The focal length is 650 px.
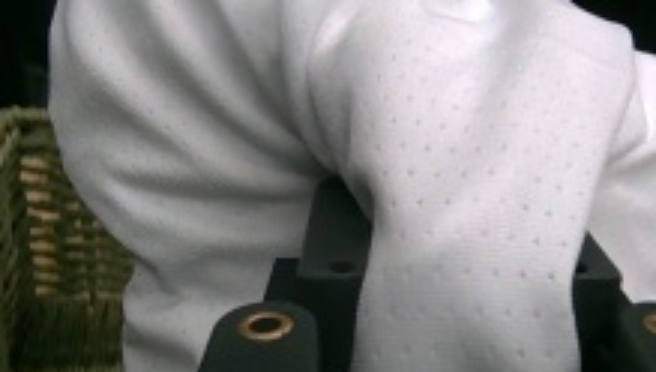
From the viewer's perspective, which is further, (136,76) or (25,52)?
(25,52)

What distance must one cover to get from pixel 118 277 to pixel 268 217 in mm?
253

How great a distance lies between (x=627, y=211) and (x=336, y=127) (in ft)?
0.17

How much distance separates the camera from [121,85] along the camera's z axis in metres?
0.12

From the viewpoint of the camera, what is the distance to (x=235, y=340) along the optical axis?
0.07m

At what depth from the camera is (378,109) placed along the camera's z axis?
0.290 ft

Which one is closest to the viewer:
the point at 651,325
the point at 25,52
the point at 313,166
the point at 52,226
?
the point at 651,325

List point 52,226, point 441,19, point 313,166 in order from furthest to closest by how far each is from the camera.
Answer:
point 52,226 → point 313,166 → point 441,19

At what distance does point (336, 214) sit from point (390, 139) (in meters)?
0.02

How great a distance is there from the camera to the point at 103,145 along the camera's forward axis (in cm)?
12.8

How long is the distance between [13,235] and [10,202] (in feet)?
0.06

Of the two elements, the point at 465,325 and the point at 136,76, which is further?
the point at 136,76

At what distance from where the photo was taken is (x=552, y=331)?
78 mm

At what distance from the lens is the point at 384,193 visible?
0.09 m

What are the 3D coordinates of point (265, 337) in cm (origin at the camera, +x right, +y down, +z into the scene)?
(-0.7, 1.7, 7.2)

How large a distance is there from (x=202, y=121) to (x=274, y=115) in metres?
0.01

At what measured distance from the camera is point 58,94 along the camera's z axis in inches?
5.17

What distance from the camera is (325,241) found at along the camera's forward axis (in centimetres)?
9.0

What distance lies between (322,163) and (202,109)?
24 mm

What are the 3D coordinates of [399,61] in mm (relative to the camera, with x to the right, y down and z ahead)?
(10, -17, 91)

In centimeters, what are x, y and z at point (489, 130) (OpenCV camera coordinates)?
(2.2, -0.7, 8.6)

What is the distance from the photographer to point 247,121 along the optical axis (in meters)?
0.11

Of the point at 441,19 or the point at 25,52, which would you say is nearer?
the point at 441,19
